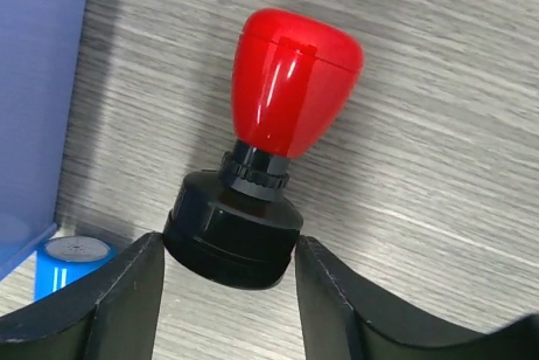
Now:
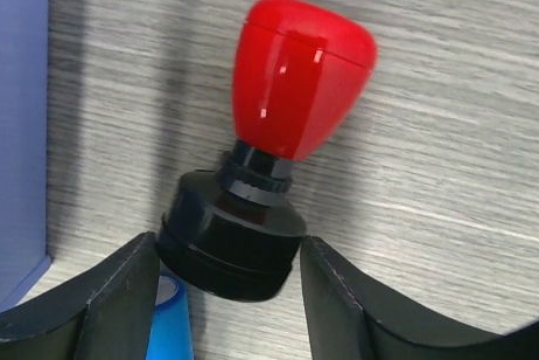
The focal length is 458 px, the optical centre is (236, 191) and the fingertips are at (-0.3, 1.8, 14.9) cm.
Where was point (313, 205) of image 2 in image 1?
[311, 202]
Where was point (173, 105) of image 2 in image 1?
[191, 93]
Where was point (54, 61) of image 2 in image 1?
[86, 39]
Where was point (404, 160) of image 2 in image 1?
[400, 169]
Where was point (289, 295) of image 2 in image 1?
[281, 286]
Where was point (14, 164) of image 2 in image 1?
[39, 129]
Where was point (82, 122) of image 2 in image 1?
[104, 99]
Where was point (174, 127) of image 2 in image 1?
[189, 114]
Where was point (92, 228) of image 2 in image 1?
[100, 201]
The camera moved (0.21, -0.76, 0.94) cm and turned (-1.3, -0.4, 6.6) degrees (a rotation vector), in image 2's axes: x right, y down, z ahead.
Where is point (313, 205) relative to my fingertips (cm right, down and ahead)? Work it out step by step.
In image 1: (311, 202)
Lens distortion: small
With the camera's turn undone = (311, 202) rotated by (1.3, 0.4, -6.6) degrees = (314, 183)
Shift in y = 183 - 205 = -22 px
Pixels from centre = 183 - 191 = -8 px
Depth = (focal length * move down - pixels from centre * move ahead) / shift = (458 * (-0.76) - (-8) * 0.94) / (-22) = (-348.08 - (-7.52)) / (-22) = -340.56 / (-22) = 15.5 cm
Right of the camera = (x - centre x) * depth / focal length = (313 - 236) * 15.5 / 458 = 2.6 cm
Down from the camera = (y - centre y) * depth / focal length = (205 - 191) * 15.5 / 458 = 0.5 cm
From the fingertips = (right, down, depth) - fingertips = (2.6, 0.5, 15.5) - (-0.3, 1.8, 14.9) = (2.9, -1.3, 0.6) cm
Would closing now pinch that exact spot? maybe
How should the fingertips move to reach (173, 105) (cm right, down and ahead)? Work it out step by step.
In image 1: (191, 93)
Lens distortion: small
With the camera's turn undone = (191, 93) rotated by (1.3, 0.4, -6.6) degrees = (182, 88)
Shift in y = 88 - 105 = -17 px
Pixels from centre = 88 - 191 = -103 px
Depth = (focal length * move down - pixels from centre * move ahead) / shift = (458 * (-0.76) - (-103) * 0.94) / (-17) = (-348.08 - (-96.82)) / (-17) = -251.26 / (-17) = 14.8 cm
Right of the camera = (x - centre x) * depth / focal length = (173 - 236) * 14.8 / 458 = -2.0 cm
Down from the camera = (y - centre y) * depth / focal length = (105 - 191) * 14.8 / 458 = -2.8 cm
From the fingertips = (right, down, depth) - fingertips = (-2.0, -2.8, 14.8) - (-0.3, 1.8, 14.9) = (-1.7, -4.6, -0.1) cm
Would closing now pinch that exact spot? no
